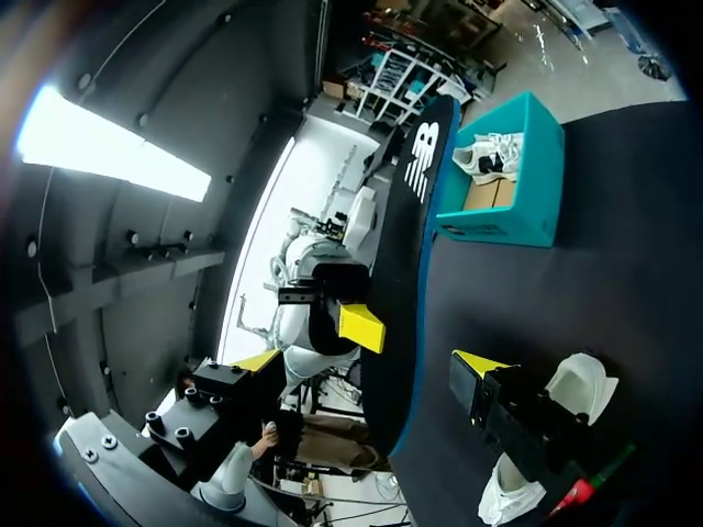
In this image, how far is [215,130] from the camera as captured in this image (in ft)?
8.31

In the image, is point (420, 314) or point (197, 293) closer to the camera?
point (420, 314)

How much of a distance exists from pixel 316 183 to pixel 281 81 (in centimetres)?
239.2

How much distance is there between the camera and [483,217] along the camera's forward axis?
375 mm

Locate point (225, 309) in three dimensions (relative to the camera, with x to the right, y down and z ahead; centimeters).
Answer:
(-317.2, 86.0, 436.0)

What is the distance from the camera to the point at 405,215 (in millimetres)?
128

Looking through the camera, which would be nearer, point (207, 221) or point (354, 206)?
point (354, 206)

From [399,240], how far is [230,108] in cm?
418.6

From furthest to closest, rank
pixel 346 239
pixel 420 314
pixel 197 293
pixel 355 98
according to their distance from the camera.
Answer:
pixel 197 293, pixel 355 98, pixel 346 239, pixel 420 314

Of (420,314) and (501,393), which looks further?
(420,314)

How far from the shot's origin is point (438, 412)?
439 millimetres

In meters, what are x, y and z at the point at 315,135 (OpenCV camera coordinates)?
(-1.126, -2.849, 4.201)

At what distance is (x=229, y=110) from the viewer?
8.291 ft

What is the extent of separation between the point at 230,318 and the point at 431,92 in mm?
5855

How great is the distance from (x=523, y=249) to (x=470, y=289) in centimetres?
16.9

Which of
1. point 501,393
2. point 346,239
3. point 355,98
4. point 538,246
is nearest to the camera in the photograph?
point 501,393

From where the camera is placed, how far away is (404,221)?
0.13 m

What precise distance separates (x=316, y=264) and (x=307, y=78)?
4.89 meters

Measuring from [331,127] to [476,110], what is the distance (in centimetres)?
307.2

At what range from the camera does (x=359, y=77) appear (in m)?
2.71

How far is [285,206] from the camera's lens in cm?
433.7

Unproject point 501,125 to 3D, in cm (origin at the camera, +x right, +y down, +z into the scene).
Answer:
(32.9, -35.9, 42.0)

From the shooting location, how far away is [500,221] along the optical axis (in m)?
0.35
